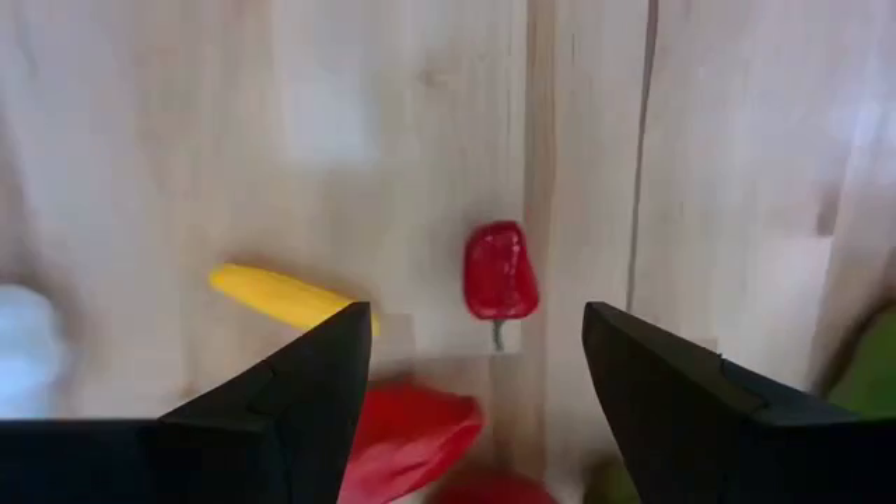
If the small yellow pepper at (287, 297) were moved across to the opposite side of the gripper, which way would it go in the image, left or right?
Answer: right
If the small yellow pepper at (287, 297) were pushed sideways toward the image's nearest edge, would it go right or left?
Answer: left
